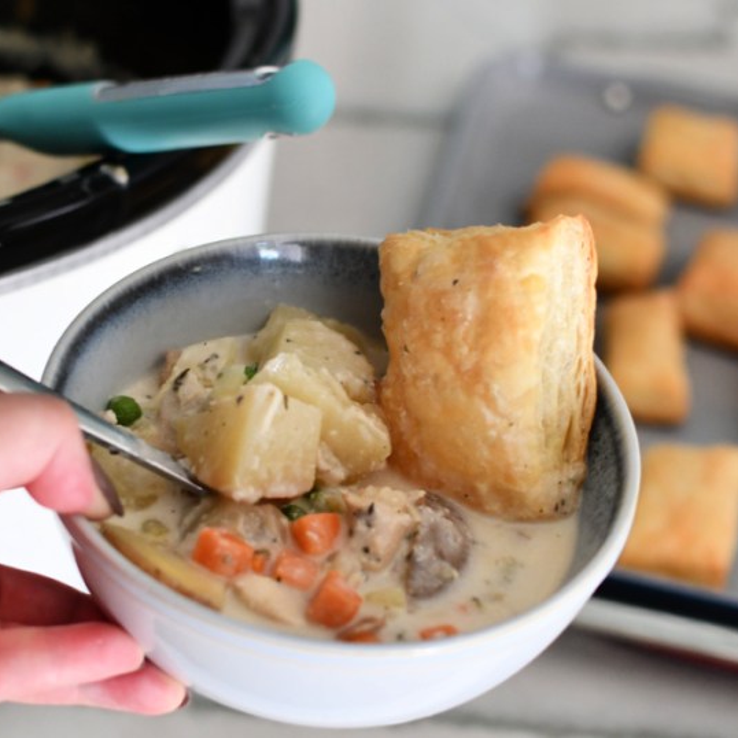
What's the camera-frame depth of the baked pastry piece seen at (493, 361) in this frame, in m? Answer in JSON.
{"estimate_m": 0.527}

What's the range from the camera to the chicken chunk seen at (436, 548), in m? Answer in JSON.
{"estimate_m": 0.515}

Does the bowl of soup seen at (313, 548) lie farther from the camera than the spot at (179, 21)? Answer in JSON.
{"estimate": false}

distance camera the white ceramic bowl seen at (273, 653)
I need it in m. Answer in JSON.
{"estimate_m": 0.475}

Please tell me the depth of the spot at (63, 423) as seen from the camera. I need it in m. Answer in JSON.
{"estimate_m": 0.495}

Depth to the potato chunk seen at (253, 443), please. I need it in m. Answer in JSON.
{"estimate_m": 0.511}

